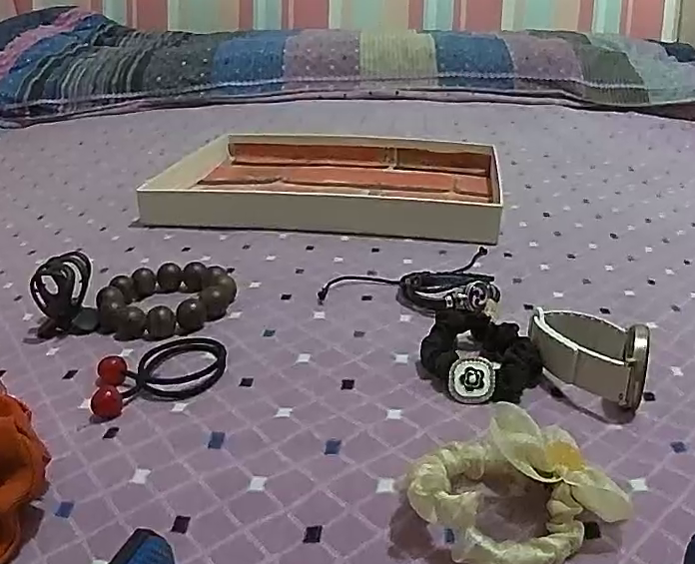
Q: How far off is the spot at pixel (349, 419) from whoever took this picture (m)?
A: 0.283 m.
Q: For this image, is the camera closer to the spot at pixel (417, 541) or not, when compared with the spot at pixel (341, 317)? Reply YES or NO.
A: YES.
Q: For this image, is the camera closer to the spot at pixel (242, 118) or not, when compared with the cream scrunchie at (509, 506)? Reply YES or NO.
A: NO.
